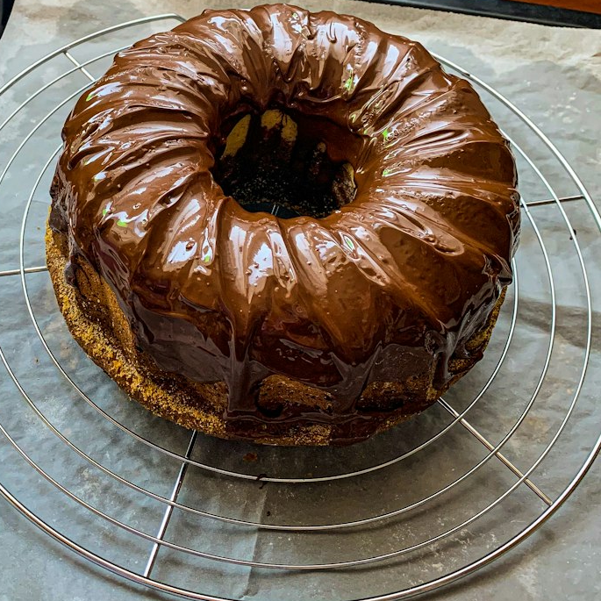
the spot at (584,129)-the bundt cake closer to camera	The bundt cake
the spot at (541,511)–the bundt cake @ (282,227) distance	0.194 m
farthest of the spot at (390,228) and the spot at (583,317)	The spot at (583,317)
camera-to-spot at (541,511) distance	0.691 m
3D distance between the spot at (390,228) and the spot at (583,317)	0.168 m
